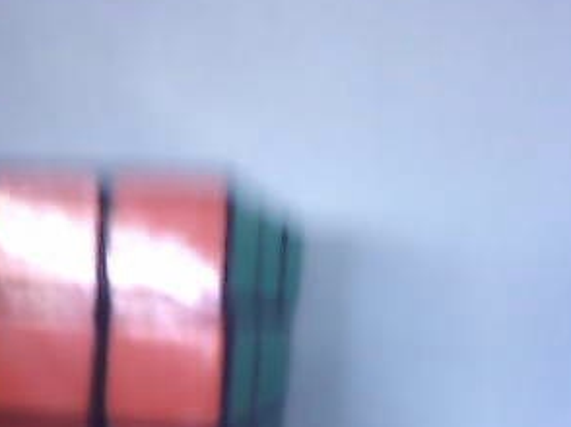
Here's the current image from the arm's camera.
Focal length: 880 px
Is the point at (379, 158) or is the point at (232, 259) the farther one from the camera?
point at (379, 158)
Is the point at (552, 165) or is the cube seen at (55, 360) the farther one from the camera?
point at (552, 165)
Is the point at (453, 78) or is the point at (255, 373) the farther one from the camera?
point at (453, 78)
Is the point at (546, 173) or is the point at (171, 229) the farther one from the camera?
point at (546, 173)
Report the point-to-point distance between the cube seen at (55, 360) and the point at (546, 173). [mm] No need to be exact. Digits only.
102
